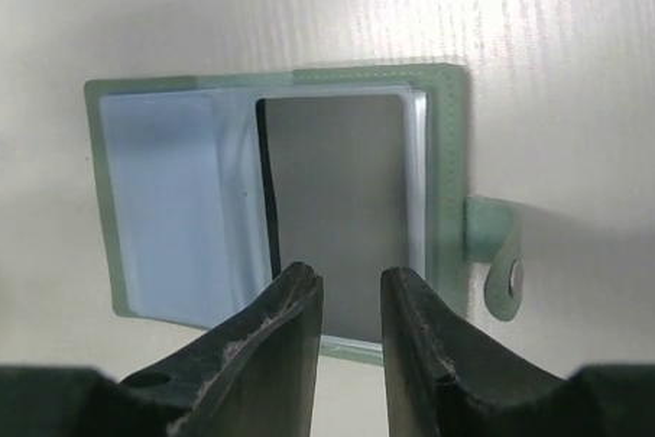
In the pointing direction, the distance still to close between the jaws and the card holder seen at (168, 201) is 2.6 in.
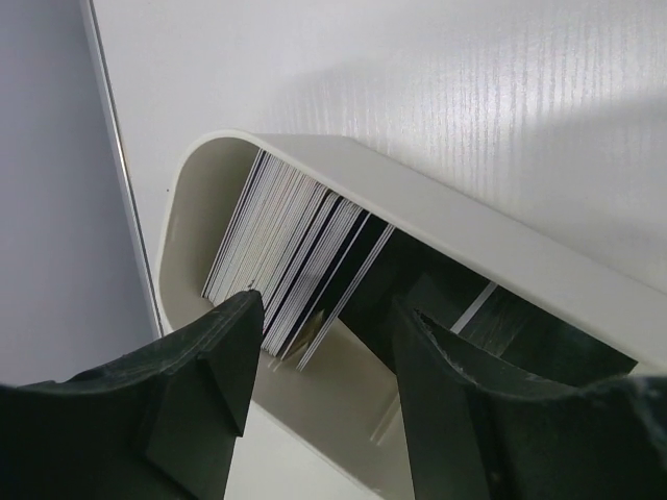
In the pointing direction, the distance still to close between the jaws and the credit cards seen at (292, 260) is 1.2 in.
